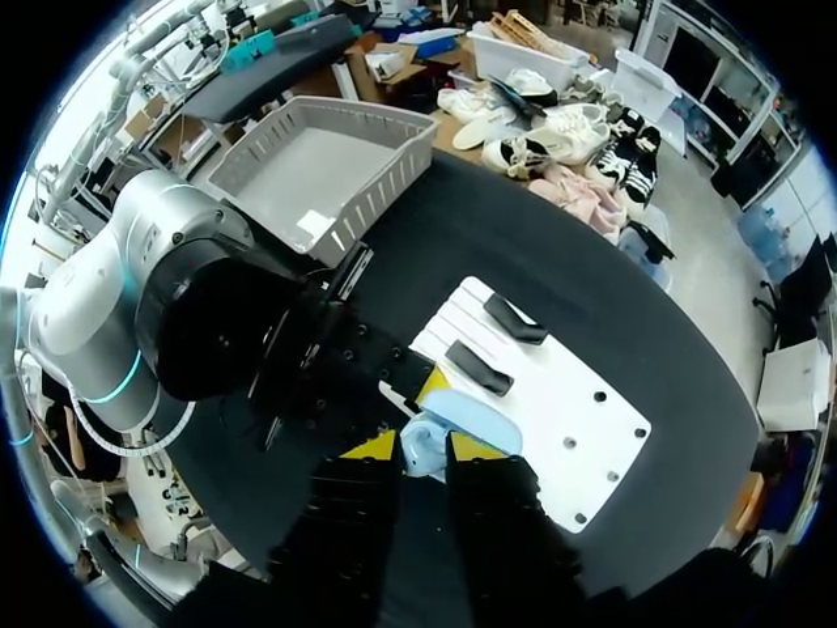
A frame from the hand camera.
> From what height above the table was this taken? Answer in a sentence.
The camera is at 29.1 cm.
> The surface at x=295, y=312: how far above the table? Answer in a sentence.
It's 17.3 cm up.
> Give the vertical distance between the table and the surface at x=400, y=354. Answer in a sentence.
Its height is 16.3 cm.
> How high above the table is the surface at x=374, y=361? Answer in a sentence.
Its height is 16.2 cm.
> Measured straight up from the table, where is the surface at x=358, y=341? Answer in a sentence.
It's 16.4 cm up.
